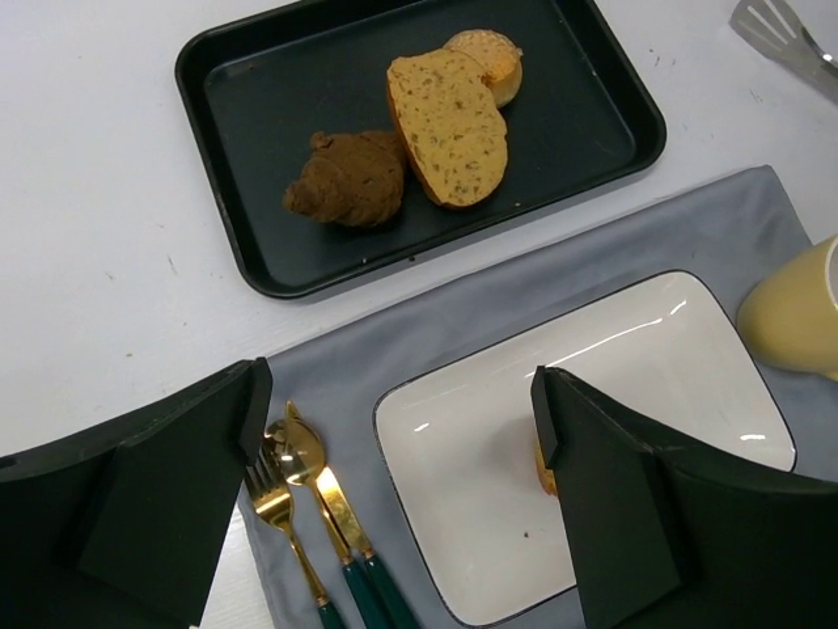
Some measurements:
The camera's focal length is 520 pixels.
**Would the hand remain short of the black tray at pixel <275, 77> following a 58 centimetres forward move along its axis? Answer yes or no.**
No.

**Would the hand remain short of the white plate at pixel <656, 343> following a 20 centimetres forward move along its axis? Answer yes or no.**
No.

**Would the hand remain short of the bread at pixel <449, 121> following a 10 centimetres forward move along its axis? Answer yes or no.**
Yes.

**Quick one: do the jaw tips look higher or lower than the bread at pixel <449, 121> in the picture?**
In the picture, the jaw tips appear lower than the bread at pixel <449, 121>.

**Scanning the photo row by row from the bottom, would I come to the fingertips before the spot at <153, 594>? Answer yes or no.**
No.

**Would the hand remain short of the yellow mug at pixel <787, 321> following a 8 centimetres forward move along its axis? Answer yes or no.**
Yes.

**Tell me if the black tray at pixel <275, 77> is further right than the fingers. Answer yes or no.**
No.

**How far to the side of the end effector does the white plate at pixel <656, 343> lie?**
Should be 6.6 inches right.

